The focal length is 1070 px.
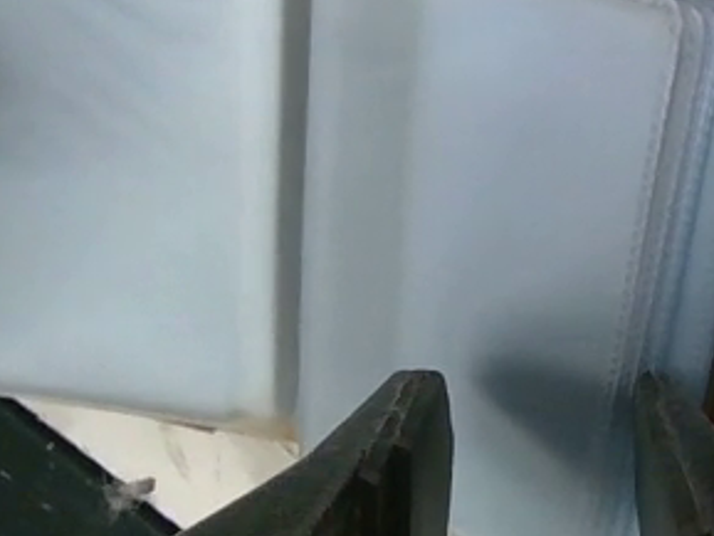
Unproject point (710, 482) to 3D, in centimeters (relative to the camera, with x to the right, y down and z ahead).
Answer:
(3.3, 2.0, 9.5)

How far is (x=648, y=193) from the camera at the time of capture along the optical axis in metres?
0.132

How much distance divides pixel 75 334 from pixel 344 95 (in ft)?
0.227

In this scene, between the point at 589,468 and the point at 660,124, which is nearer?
the point at 660,124

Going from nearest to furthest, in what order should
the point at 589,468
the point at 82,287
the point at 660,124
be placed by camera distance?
the point at 660,124 → the point at 589,468 → the point at 82,287

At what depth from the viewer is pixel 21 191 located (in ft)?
0.602

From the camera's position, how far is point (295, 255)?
0.573ft

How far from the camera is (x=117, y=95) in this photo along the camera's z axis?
17.3 cm

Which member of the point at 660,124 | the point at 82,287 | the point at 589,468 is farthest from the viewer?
the point at 82,287

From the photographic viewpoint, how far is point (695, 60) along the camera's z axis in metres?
0.123

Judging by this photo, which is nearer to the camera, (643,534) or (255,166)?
(643,534)

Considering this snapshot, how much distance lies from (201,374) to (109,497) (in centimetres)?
8.0

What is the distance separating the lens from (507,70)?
0.139 meters

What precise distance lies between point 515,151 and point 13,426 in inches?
6.87

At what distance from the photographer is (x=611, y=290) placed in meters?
0.140

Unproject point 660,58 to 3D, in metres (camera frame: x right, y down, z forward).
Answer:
(0.037, -0.026, 0.126)

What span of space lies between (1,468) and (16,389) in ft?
0.290

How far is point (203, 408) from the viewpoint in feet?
0.642

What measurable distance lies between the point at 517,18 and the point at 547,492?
0.230 ft

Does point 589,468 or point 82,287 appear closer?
point 589,468

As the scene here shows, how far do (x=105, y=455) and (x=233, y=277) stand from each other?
0.089m

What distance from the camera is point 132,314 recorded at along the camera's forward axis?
190 millimetres

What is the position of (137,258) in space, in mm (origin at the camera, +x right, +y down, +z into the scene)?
(-34, -2, 185)
